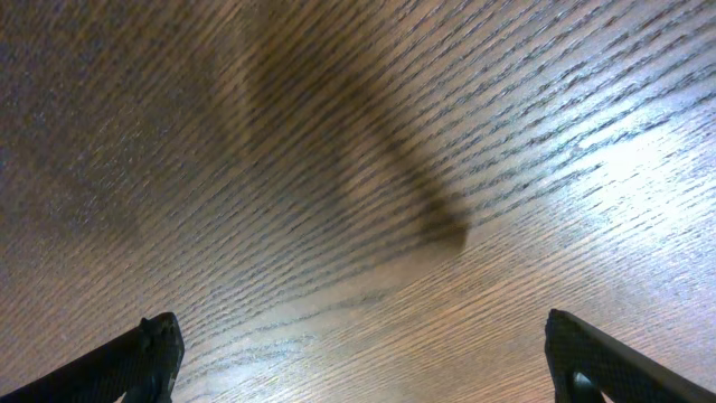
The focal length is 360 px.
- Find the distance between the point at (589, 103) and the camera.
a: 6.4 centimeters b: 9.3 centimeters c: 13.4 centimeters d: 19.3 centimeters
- b
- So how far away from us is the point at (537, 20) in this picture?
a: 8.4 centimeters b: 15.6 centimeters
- a
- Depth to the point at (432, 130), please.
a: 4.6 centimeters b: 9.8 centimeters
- b
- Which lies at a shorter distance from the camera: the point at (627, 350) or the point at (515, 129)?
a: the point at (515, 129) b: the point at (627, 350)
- b
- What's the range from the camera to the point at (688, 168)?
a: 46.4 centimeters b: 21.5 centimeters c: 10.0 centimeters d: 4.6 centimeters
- c
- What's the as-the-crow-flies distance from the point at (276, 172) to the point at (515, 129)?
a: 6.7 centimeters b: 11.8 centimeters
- a
